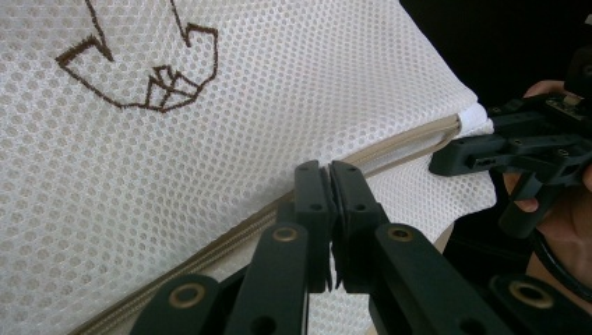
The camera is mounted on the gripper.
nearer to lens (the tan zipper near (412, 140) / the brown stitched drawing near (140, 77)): brown stitched drawing
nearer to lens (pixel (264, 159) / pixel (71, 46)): pixel (71, 46)
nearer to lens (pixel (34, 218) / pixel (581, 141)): pixel (34, 218)
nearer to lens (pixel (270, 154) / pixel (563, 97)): pixel (270, 154)
